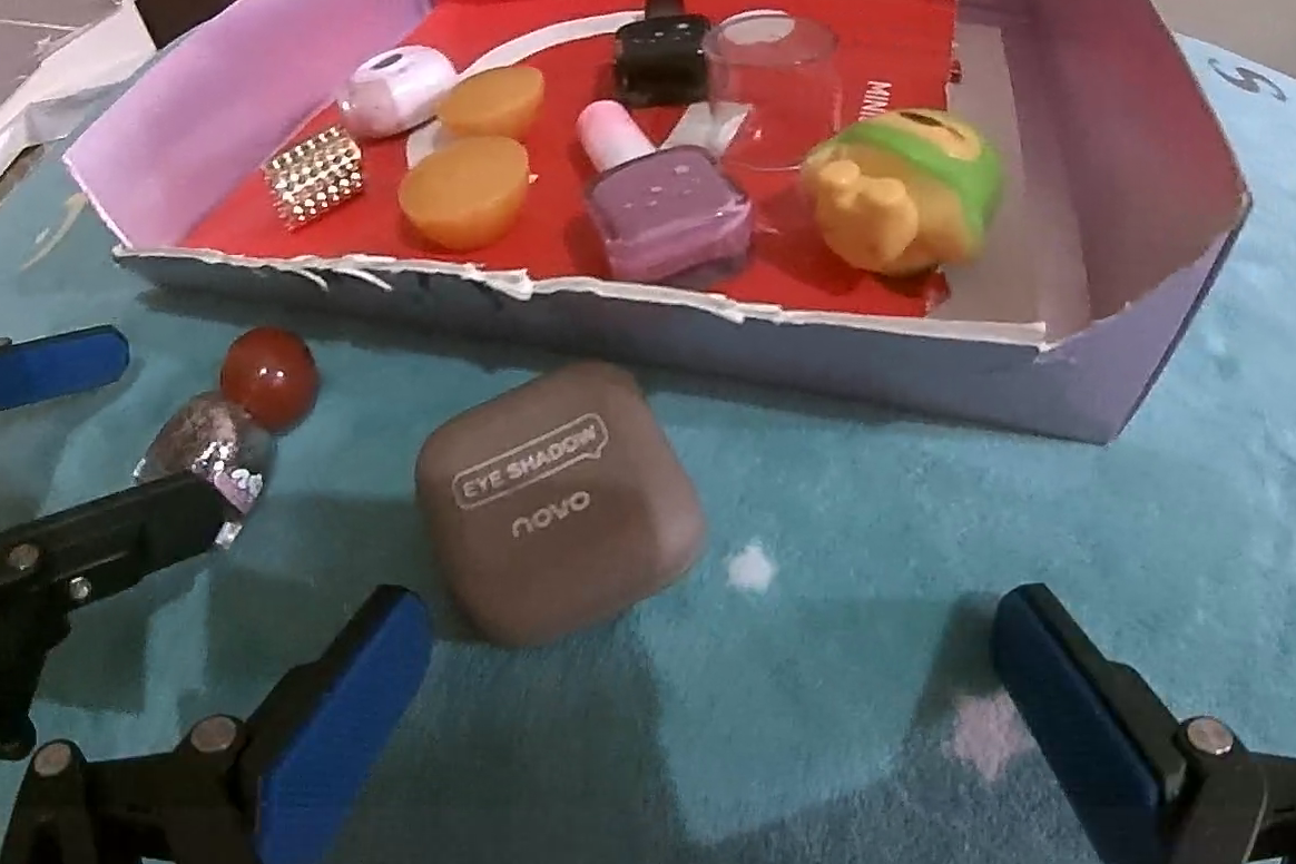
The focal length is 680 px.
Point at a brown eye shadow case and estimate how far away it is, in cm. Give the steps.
Location: (561, 509)
Endpoints: (439, 560), (673, 451)
Span in pixels = sqrt((673 - 439)^2 + (560 - 451)^2) = 258 px
Real span: about 4.6 cm
Distance from the camera = focal length * real span / span in pixels = 680 * 4.6 / 258 = 12.1 cm
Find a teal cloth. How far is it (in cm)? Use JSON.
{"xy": [722, 705], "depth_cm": 10.8}
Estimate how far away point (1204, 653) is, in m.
0.099
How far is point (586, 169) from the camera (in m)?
0.195
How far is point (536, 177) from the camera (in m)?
0.196
